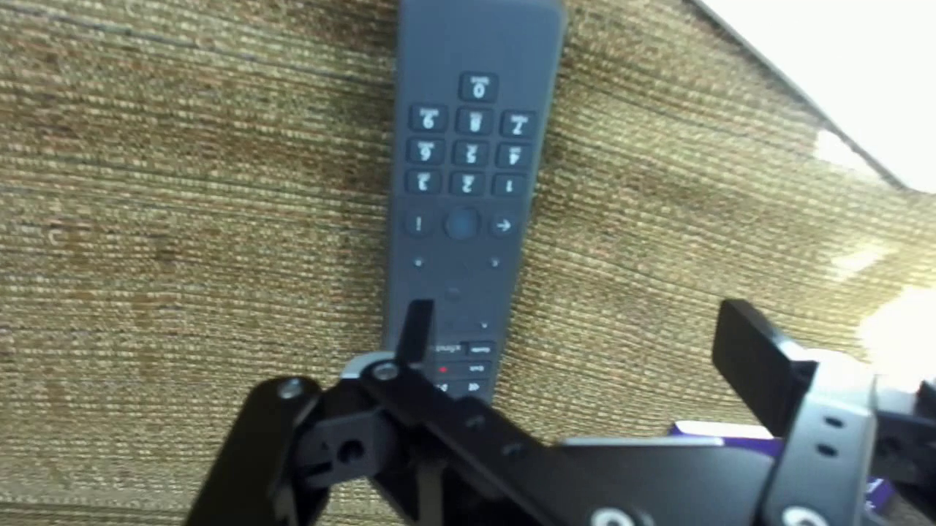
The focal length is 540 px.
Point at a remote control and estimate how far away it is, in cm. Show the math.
Pixel: (469, 168)
Endpoints: (391, 193), (531, 201)
Apparent span = √((531 - 391)² + (201 - 193)²) = 140 px
True span ≈ 4.4 cm
Depth = focal length × true span / apparent span = 540 × 4.4 / 140 = 17.0 cm
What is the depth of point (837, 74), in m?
0.188
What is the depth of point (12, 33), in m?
0.136
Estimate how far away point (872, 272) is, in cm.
23.1
